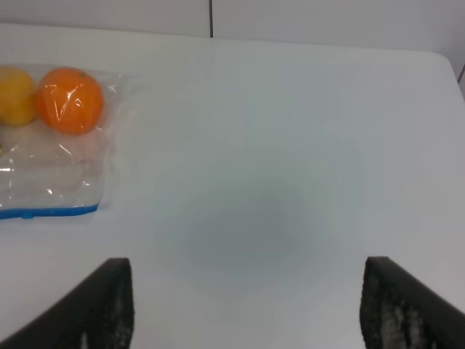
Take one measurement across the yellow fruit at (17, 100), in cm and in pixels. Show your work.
Physical span: about 6.4 cm
Edges: (17, 68), (17, 125)
Span in pixels = 125 - 68 = 57 px
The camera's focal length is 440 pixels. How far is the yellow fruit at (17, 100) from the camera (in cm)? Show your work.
Distance = focal length * physical span / span in pixels = 440 * 6.4 / 57 = 49.4 cm
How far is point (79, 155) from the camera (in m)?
0.501
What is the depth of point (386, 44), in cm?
65.5
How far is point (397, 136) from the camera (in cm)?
54.2
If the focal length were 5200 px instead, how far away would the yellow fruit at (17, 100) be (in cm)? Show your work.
Distance = focal length * physical span / span in pixels = 5200 * 6.4 / 57 = 583.9 cm
